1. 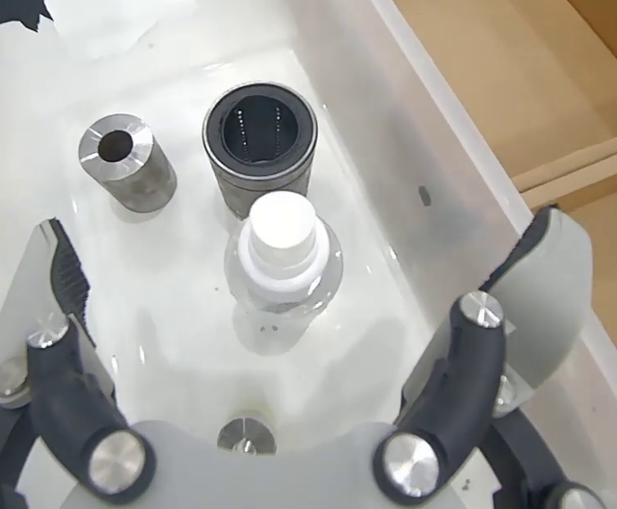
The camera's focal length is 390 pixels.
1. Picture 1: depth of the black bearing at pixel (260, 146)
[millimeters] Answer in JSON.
{"result_mm": 194}
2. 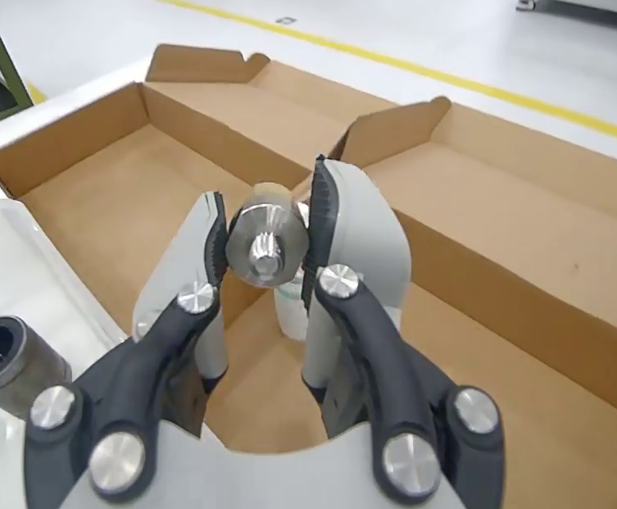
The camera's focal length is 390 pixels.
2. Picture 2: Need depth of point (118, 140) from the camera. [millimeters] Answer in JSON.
{"result_mm": 504}
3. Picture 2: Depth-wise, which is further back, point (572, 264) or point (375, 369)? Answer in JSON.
{"result": "point (572, 264)"}
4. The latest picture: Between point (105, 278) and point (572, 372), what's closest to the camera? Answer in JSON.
{"result": "point (572, 372)"}
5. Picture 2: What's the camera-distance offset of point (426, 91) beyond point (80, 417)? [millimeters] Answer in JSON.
{"result_mm": 1549}
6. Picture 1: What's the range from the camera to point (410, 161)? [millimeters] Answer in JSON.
{"result_mm": 176}
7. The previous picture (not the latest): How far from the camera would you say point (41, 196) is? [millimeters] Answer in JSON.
{"result_mm": 216}
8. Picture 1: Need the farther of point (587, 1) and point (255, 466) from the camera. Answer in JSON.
{"result": "point (587, 1)"}
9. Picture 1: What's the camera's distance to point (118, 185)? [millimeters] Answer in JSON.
{"result_mm": 182}
